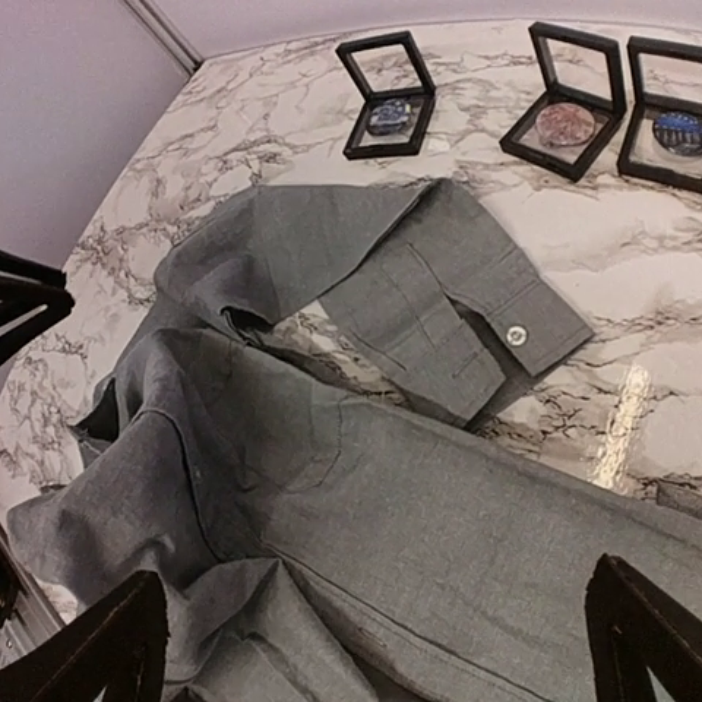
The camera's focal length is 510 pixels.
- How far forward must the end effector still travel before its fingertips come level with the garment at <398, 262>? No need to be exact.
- 0.28 m.
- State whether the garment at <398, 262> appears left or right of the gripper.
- Right, I think.
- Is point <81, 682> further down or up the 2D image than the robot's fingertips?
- In the 2D image, point <81, 682> appears further down.
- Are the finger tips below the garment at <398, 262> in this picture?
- Yes.
